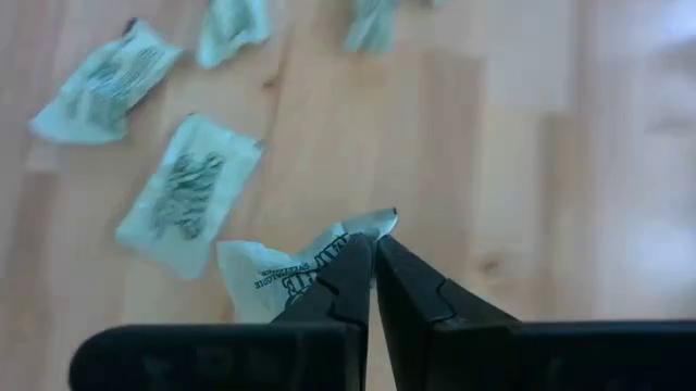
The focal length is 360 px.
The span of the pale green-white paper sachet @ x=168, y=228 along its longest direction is 5.6 centimetres.
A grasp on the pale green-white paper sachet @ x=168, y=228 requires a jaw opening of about 3.2 centimetres.
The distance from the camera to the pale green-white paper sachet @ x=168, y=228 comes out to 13.4 centimetres.
